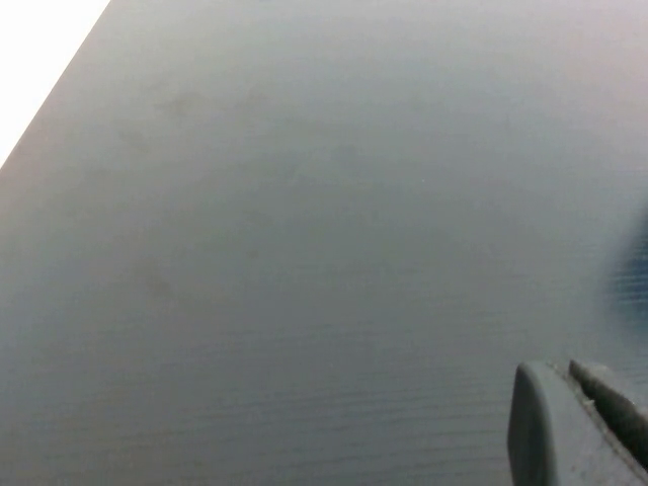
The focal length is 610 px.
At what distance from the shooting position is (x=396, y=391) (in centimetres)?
18.9

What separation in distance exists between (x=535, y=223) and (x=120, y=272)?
0.163 metres

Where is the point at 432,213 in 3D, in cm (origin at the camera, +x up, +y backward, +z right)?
(1.5, -25.5, 4.4)

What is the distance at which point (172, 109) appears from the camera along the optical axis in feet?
1.115

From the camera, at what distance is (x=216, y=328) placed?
213mm

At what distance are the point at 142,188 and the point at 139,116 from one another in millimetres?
74

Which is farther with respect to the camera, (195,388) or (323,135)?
(323,135)

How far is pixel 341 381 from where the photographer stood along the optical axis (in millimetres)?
193

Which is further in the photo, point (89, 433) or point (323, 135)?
point (323, 135)

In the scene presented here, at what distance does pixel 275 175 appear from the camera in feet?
0.928

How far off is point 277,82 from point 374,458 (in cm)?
25.0

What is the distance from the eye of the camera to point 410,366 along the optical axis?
19.6cm

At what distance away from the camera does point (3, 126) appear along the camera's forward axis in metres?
0.327

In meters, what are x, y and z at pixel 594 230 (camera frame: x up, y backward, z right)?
(0.007, -0.240, 0.104)

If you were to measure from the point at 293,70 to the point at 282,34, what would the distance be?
0.062 meters

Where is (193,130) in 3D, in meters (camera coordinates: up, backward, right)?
(0.062, -0.321, -0.069)

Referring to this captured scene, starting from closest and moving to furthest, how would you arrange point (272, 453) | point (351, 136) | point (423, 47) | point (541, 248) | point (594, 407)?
point (594, 407) → point (272, 453) → point (541, 248) → point (351, 136) → point (423, 47)

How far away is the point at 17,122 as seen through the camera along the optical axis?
335mm

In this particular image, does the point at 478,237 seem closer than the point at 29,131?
Yes

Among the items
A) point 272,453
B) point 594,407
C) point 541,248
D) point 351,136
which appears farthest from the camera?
point 351,136

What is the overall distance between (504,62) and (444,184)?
14.4 centimetres

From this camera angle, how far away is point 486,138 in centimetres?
30.1

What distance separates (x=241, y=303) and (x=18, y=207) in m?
0.124
